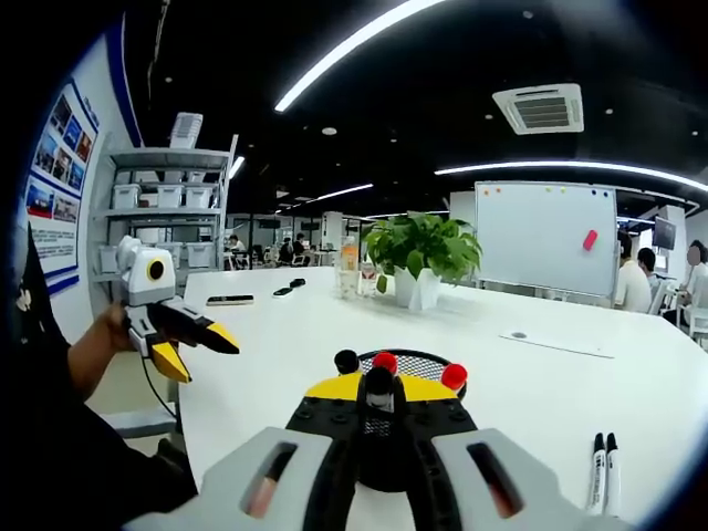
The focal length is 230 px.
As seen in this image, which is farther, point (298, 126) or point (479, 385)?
point (298, 126)

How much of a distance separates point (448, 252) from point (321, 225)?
5188mm

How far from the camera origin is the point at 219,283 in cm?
95.7

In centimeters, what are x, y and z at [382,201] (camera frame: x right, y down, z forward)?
(25.6, -159.9, 528.1)

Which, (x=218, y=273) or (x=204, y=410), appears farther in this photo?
(x=218, y=273)

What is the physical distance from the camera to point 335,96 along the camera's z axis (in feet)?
7.252

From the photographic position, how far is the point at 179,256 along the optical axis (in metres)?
1.713

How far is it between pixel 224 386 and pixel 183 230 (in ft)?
14.103

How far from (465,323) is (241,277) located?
1.184m

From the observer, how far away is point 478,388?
0.891 ft

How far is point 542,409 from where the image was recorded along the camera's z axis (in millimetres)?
194

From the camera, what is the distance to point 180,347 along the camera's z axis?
306 millimetres

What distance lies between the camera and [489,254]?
125.6 centimetres

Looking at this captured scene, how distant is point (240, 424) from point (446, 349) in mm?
369

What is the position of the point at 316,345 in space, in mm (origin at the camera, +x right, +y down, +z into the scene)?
(-102, 141, 414)

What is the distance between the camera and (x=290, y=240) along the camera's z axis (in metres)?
5.611

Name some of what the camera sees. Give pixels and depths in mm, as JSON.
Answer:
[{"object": "red-capped marker", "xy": [384, 364], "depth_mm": 121}]
